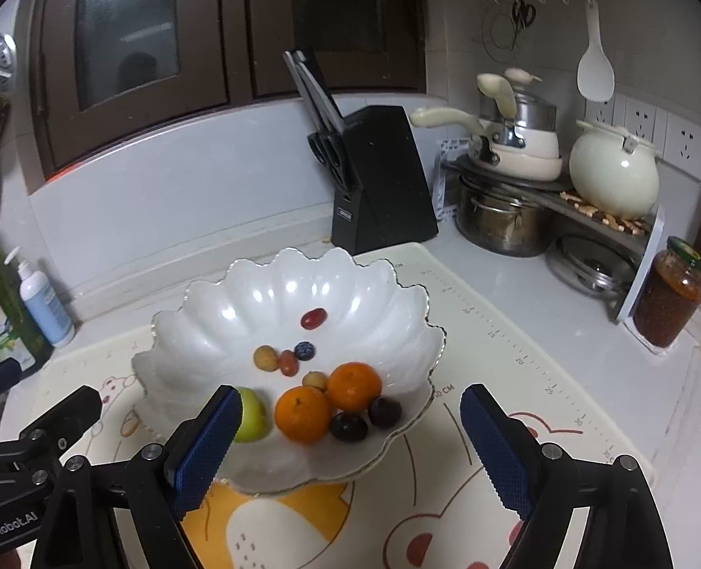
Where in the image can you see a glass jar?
(669, 294)

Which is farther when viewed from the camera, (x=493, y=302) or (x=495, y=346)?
(x=493, y=302)

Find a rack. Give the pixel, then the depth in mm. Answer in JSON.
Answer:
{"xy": [605, 230], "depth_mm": 294}

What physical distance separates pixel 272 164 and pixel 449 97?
38.2 cm

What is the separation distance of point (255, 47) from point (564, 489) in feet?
1.97

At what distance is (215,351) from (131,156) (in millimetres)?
319

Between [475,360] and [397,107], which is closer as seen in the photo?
[475,360]

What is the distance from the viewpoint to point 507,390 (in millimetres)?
267

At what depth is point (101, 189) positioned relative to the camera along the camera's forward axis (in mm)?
337

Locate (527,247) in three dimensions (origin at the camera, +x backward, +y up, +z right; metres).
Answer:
(-0.460, 0.068, 0.302)

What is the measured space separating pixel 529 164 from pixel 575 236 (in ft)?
0.55

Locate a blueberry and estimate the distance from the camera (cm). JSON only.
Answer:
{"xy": [304, 351], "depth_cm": 30.2}

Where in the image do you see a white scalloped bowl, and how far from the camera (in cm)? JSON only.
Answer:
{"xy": [257, 304], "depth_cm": 35.7}

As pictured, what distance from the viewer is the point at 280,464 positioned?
210 millimetres

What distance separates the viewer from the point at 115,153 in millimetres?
324

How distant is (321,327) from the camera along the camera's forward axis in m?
0.35

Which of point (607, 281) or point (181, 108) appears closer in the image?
point (607, 281)

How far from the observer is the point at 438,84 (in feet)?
1.72

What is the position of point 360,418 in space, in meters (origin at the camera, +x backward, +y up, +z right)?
(-0.220, -0.103, 0.008)

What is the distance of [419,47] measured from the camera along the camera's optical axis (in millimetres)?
495

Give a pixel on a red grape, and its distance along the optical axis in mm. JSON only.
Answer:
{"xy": [313, 319], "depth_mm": 343}

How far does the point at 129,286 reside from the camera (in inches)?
16.47

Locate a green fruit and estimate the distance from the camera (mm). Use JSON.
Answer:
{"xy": [251, 420], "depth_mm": 222}
